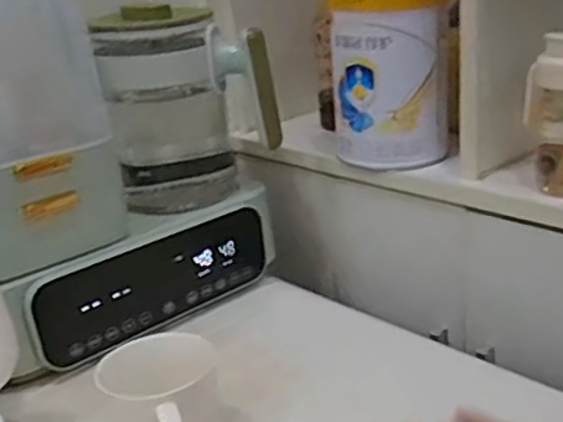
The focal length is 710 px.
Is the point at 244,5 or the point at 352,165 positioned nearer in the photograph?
the point at 352,165

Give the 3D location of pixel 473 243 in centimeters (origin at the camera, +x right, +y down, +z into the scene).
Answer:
(19.9, 3.4, 72.4)

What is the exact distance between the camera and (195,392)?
1.734ft

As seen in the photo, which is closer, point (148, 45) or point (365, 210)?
point (148, 45)

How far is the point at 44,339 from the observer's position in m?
0.66

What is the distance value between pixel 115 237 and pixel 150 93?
0.503 feet

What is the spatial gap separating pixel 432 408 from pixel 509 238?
0.713ft

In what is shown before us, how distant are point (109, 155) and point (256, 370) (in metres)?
0.25

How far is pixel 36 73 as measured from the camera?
690 mm

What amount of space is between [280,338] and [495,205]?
251 mm

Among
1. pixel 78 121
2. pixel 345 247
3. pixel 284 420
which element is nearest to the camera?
pixel 284 420

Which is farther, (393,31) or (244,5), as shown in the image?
(244,5)

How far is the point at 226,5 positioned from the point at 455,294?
1.536ft

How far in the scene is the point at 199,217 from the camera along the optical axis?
763 mm

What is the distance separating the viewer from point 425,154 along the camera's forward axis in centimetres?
76.3

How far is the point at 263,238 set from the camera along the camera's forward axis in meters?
0.82

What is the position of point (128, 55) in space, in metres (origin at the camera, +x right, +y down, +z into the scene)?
(-0.146, -0.149, 0.728)

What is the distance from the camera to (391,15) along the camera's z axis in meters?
0.72

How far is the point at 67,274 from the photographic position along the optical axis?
67.3cm

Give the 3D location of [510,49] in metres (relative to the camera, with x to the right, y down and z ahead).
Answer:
(0.238, -0.168, 0.734)

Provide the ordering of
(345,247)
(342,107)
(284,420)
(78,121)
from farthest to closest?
(345,247) → (342,107) → (78,121) → (284,420)

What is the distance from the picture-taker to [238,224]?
79.1 centimetres

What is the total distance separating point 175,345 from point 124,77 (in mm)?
303
